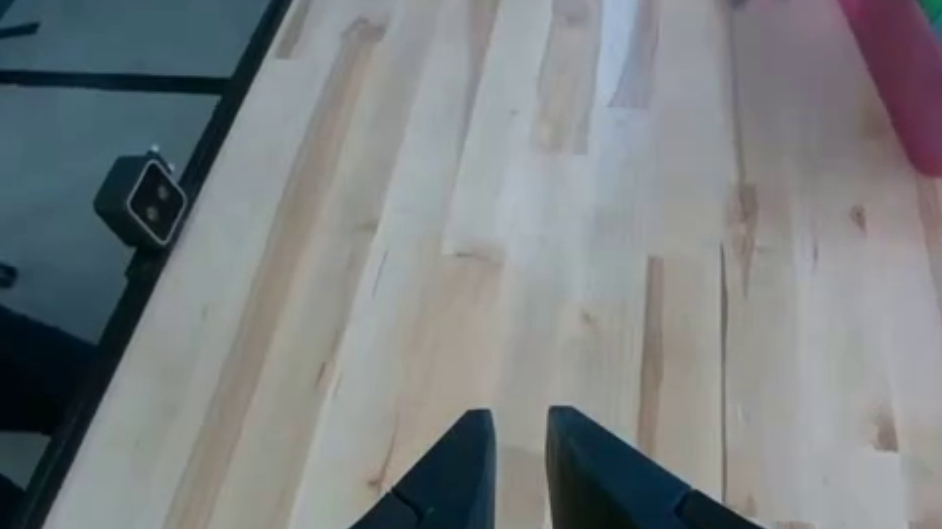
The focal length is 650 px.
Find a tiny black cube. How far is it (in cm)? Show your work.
Pixel: (140, 201)
Edges: (113, 231), (169, 174)
Size in the image = √((169 - 113)² + (231 - 174)²) = 80 px
True size ≈ 5.3 cm
Distance = focal length × true size / size in the image = 650 × 5.3 / 80 = 43.1 cm
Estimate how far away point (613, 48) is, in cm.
50.0
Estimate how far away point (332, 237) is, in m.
0.436
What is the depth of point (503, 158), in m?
0.456
